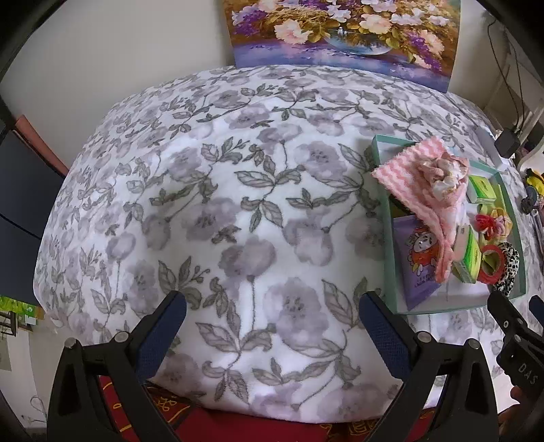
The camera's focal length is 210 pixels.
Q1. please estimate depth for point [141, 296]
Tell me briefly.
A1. The z-distance from the camera to point [141, 296] is 226 millimeters.

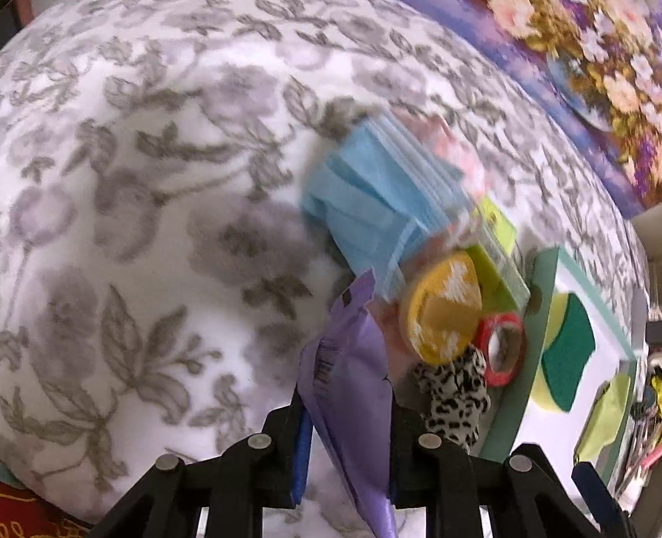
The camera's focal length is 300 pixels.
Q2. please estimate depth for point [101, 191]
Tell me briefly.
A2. The z-distance from the camera to point [101, 191] is 145 millimeters.

